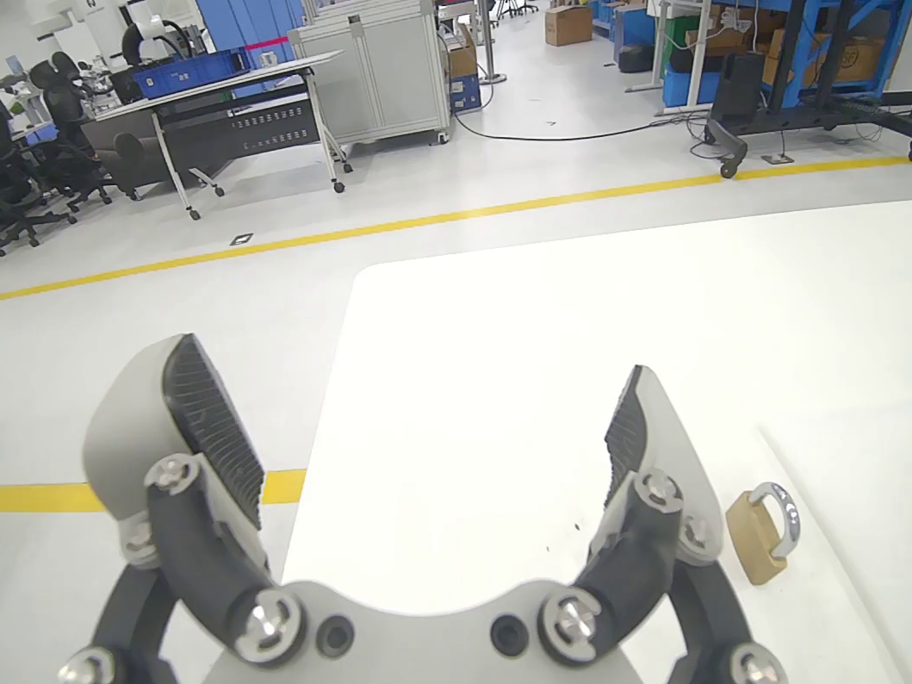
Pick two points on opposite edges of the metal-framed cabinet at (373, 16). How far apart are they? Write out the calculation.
Actual size ≈ 86.9 cm
Edges: (303, 25), (434, 10)
Size in the image = sqrt((434 - 303)^2 + (25 - 10)^2) = 132 px
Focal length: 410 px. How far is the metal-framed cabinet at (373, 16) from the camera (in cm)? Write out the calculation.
Distance = focal length * actual size / size in the image = 410 * 86.9 / 132 = 269.9 cm
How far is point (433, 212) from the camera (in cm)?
230.1
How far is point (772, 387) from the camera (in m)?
0.32
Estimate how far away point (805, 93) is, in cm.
231.7
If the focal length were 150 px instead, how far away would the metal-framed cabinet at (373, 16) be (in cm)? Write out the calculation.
Distance = focal length * actual size / size in the image = 150 * 86.9 / 132 = 98.8 cm
